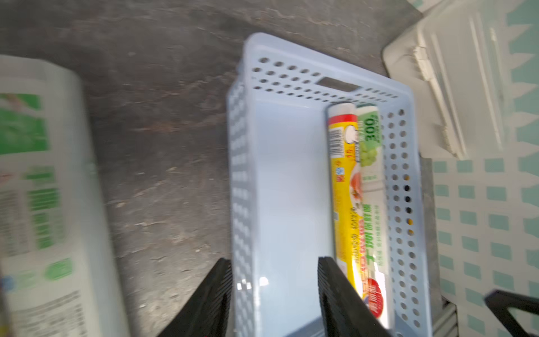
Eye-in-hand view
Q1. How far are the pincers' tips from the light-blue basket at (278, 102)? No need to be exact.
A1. 19 centimetres

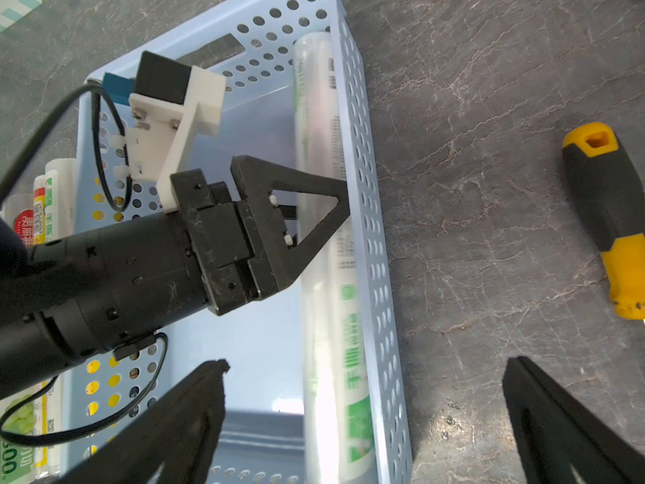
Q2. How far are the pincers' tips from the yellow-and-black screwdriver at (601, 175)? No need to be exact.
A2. 17 centimetres

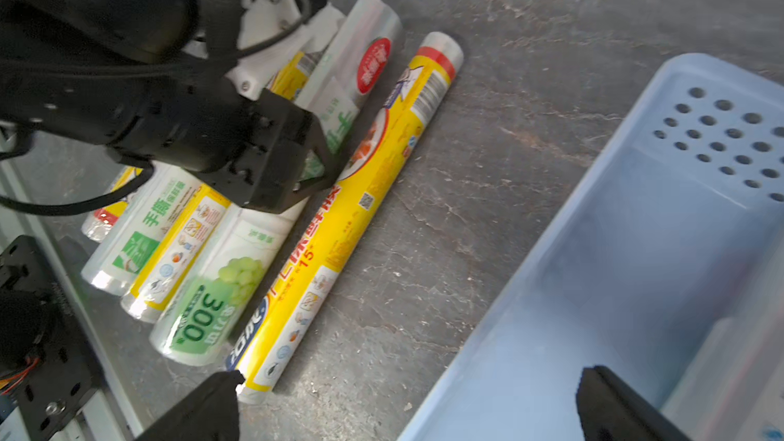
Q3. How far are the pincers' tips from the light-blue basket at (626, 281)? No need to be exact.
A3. 22 centimetres

